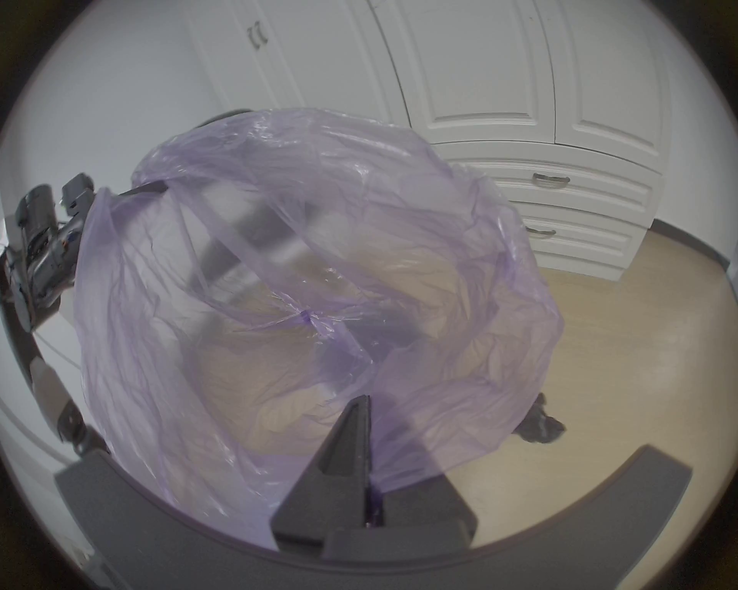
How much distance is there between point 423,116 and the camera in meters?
0.43

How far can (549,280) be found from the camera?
0.56 meters

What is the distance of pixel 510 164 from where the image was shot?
419 mm

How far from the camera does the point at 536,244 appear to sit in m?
0.55

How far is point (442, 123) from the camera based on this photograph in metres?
0.42

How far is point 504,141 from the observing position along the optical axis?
1.256 feet

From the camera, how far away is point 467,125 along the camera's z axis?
0.40 m

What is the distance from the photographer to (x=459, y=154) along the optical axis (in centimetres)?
47.2

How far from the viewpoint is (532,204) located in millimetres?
467
